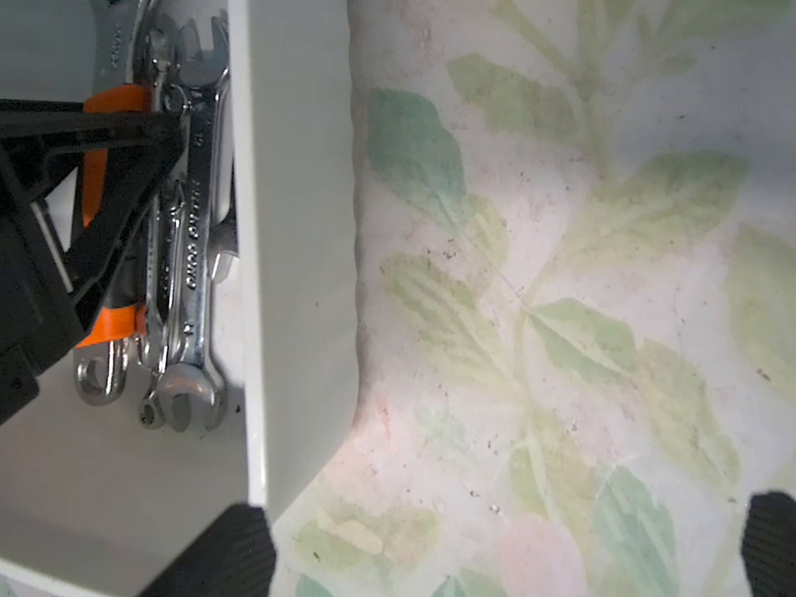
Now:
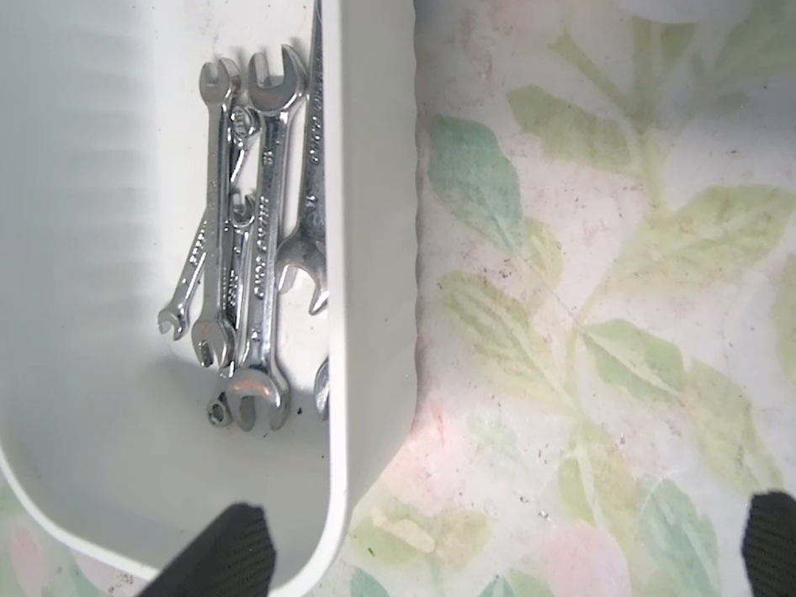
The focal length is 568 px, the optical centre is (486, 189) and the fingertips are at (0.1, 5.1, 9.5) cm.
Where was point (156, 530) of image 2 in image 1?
[82, 543]
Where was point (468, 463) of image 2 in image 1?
[415, 458]
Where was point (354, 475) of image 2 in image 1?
[277, 476]
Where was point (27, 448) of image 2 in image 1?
out of view
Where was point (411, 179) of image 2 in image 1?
[348, 157]
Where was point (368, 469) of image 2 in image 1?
[298, 469]
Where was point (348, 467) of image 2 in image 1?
[269, 468]
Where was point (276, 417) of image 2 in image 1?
[210, 416]
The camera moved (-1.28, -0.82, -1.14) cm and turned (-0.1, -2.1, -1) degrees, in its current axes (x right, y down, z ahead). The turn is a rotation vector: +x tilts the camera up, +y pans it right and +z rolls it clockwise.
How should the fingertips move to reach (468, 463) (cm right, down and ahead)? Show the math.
Same point in image 1: (415, 458)
Lens distortion: small
Corrected for the turn = (415, 458) rotated by (0.1, 2.1, 1) degrees = (431, 455)
Shift in x = 431 - 468 = -37 px
Pixels from centre = 431 - 486 = -55 px
Depth = (focal length × move right - pixels from centre × move ahead) / shift = (568 × (-1.28) - (-55) × (-1.14)) / (-37) = (-727.04 - 62.7) / (-37) = -789.74 / (-37) = 21.3 cm
Right of the camera ≈ -0.7 cm
Down from the camera ≈ 9.6 cm
Offset = (right, down, depth) - fingertips = (-0.7, 9.6, 21.3) - (0.1, 5.1, 9.5) = (-0.8, 4.5, 11.8) cm
Between the fingers? no
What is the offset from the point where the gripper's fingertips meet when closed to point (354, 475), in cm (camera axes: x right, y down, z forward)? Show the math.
Same point in image 1: (277, 476)
Lens distortion: small
Corrected for the turn = (277, 476) rotated by (0.1, 2.1, 1) degrees = (296, 468)
Shift in x = 296 - 354 = -58 px
Pixels from centre = 296 - 486 = -190 px
Depth = (focal length × move right - pixels from centre × move ahead) / shift = (568 × (-1.28) - (-190) × (-1.14)) / (-58) = (-727.04 - 216.6) / (-58) = -943.64 / (-58) = 16.3 cm
Right of the camera ≈ -3.8 cm
Down from the camera ≈ 7.7 cm
Offset = (right, down, depth) - fingertips = (-3.8, 7.7, 16.3) - (0.1, 5.1, 9.5) = (-3.9, 2.6, 6.8) cm
Between the fingers? no
